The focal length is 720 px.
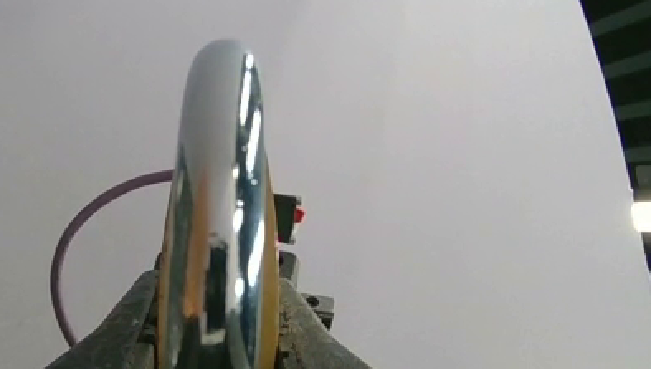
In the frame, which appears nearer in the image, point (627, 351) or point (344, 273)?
point (344, 273)

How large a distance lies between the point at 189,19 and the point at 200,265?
0.715 metres

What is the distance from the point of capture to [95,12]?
2.465ft

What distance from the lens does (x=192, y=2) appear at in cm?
77.7

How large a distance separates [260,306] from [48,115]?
27.54 inches

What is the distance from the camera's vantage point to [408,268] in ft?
2.725

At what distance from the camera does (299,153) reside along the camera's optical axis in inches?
31.35

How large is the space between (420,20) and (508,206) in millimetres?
235

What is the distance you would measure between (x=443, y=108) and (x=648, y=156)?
204.8cm

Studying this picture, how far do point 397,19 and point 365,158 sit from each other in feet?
0.529

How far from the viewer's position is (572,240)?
34.81 inches

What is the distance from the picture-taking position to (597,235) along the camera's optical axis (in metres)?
0.892

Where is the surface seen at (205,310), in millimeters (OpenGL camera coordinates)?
(-16, -17, -95)

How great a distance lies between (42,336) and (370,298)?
364 millimetres

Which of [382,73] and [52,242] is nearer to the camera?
[52,242]

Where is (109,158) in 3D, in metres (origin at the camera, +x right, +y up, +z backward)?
(-0.232, 0.029, -0.747)

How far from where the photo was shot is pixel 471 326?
2.797ft

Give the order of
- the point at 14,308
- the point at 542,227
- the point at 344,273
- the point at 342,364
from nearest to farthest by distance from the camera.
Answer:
the point at 342,364, the point at 14,308, the point at 344,273, the point at 542,227

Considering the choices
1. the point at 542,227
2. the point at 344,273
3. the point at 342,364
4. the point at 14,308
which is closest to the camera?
the point at 342,364

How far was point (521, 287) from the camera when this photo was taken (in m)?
0.868

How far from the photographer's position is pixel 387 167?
82.2 centimetres

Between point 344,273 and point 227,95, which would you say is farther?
point 344,273

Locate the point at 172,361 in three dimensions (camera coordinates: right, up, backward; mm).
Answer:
(-21, -24, -96)
